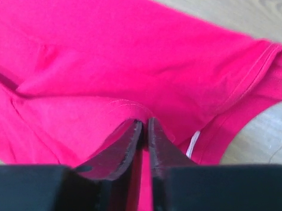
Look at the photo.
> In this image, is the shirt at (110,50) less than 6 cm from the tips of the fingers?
Nope
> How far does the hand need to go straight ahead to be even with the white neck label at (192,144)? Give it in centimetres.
2.6
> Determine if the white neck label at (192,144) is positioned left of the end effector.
Nope
